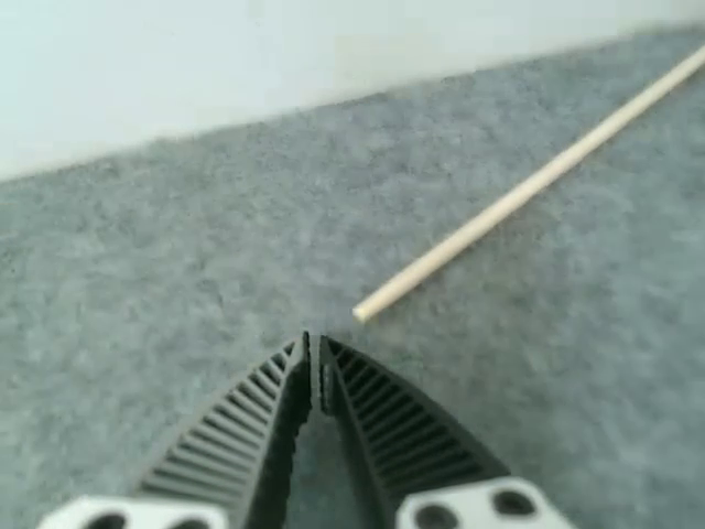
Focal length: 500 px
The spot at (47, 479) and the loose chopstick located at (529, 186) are 6.6 inches apart.
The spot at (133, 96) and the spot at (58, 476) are 5.4 inches apart.
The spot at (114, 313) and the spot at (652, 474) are 6.1 inches apart.
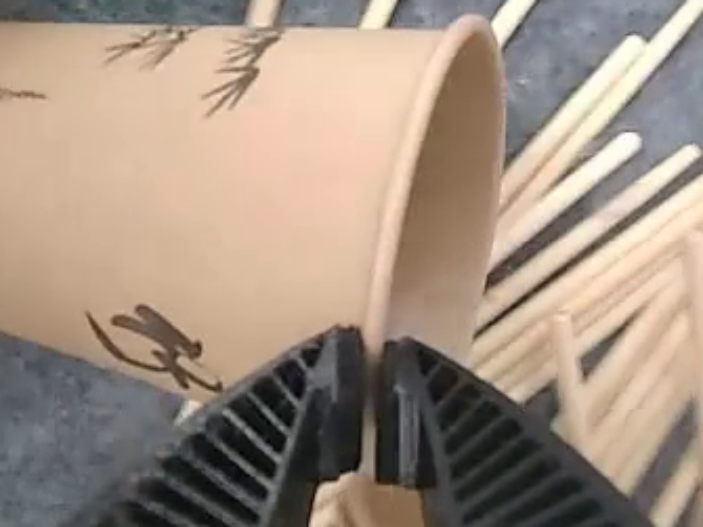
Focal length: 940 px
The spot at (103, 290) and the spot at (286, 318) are 1.6 inches apart.
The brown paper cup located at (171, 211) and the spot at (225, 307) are 0.7 inches apart.
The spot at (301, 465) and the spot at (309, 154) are 1.9 inches apart.
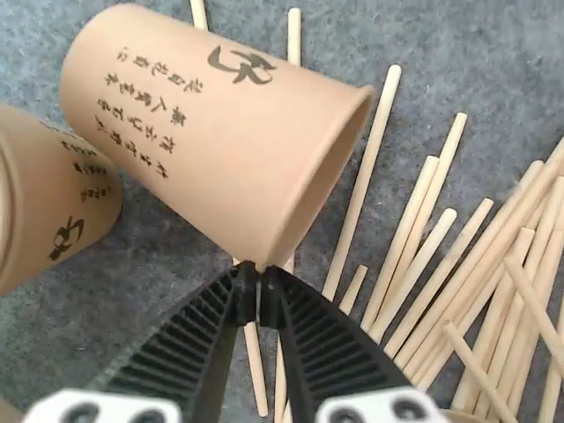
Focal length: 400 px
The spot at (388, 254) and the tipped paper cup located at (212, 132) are 4.2 inches apart.
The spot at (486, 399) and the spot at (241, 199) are 6.2 inches apart.
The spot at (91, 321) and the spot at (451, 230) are 6.8 inches apart.
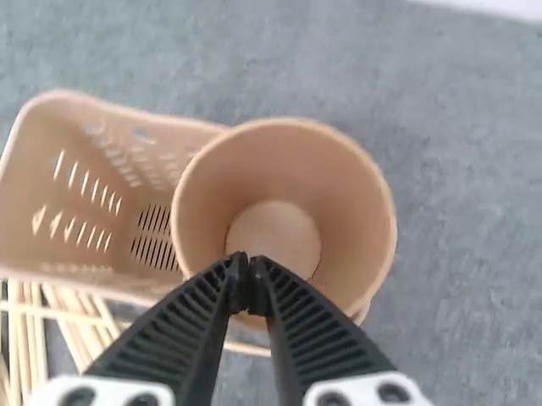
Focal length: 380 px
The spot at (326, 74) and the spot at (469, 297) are 9.1 inches apart.
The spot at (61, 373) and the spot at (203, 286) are 8.9 inches apart.
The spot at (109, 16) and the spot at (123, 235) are 7.8 inches apart.
